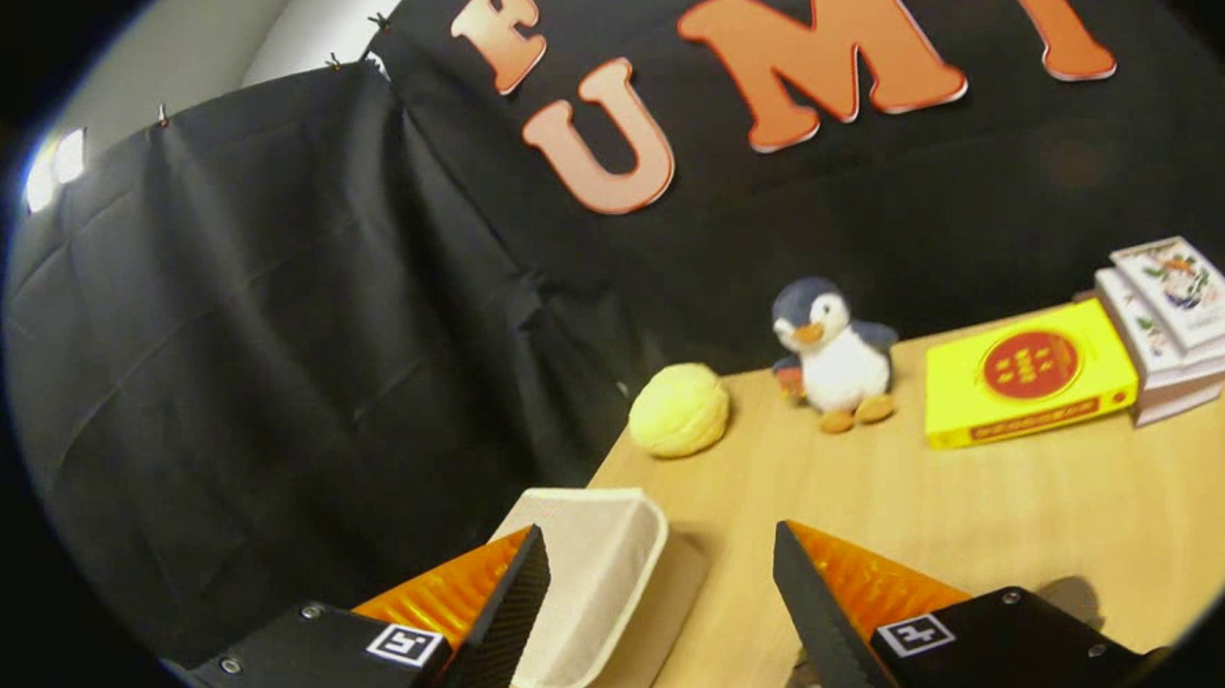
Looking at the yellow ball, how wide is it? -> about 181 mm
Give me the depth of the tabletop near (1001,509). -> about 345 mm
